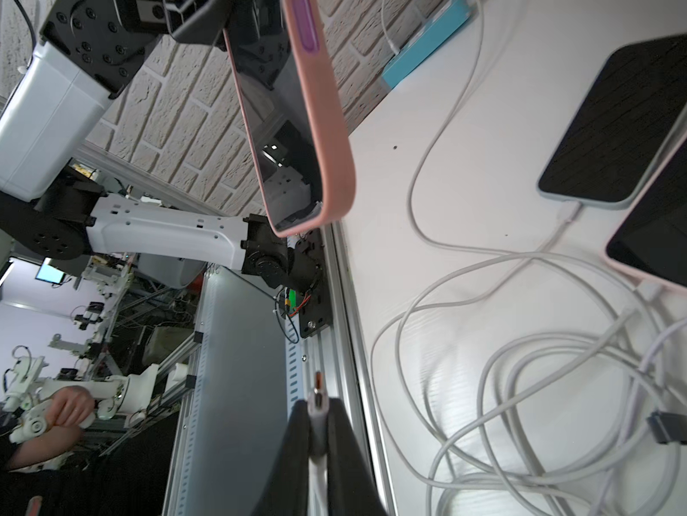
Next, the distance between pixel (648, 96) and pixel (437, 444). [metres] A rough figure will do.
~0.35 metres

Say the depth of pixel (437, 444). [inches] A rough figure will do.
~12 inches

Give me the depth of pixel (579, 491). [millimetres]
~221 millimetres

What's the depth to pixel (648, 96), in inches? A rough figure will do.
~11 inches

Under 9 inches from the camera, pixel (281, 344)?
no

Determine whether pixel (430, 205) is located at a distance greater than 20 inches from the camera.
no

